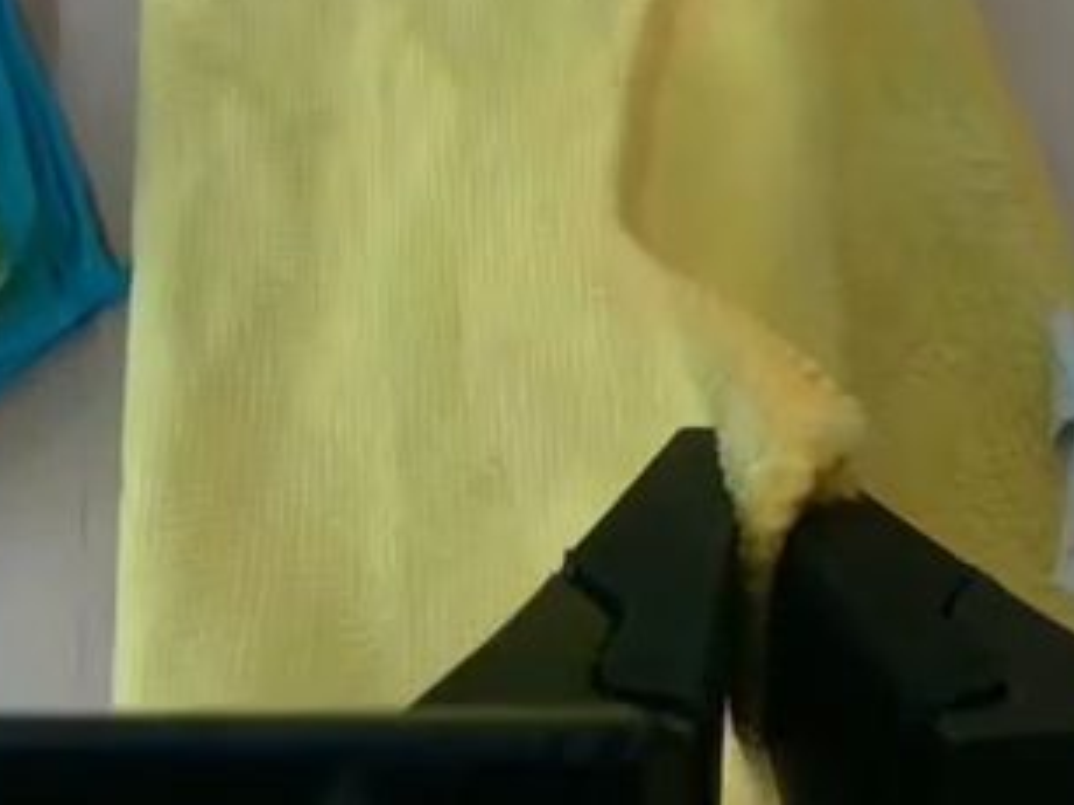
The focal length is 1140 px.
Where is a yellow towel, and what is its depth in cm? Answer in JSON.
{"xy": [592, 180], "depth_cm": 16.7}
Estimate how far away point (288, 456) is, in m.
0.164
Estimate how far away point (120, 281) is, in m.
0.195
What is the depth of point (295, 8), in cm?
19.8
